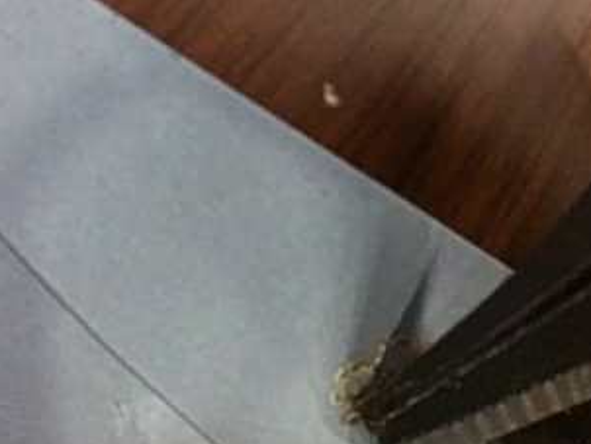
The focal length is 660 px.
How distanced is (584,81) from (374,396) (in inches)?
3.64

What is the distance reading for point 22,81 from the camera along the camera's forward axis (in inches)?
3.01

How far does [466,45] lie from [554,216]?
0.043 m

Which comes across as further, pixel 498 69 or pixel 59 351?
pixel 498 69

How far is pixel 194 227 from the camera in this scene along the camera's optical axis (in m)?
0.089

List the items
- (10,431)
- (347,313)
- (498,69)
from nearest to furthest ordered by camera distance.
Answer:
(10,431), (347,313), (498,69)

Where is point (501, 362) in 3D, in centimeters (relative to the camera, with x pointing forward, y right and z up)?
(8.4, 2.7, -1.9)

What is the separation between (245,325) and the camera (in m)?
0.093

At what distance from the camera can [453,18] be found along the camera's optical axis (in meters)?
0.119

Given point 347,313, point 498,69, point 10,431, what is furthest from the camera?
point 498,69

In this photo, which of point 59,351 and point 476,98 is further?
point 476,98

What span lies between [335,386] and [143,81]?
5.4 centimetres

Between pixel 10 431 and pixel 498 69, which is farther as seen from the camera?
pixel 498 69

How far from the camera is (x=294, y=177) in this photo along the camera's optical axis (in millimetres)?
98

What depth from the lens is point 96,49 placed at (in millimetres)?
82

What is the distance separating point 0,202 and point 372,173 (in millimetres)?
59

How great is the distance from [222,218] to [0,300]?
0.032 metres

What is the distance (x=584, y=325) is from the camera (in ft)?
0.247

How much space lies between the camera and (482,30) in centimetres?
12.4

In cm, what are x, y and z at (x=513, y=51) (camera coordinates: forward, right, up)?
(12.9, 4.5, 3.5)

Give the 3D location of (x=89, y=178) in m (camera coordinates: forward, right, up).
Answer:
(0.081, -0.026, 0.005)

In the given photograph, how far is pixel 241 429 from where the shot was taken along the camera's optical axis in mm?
92

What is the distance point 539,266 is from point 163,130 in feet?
0.177
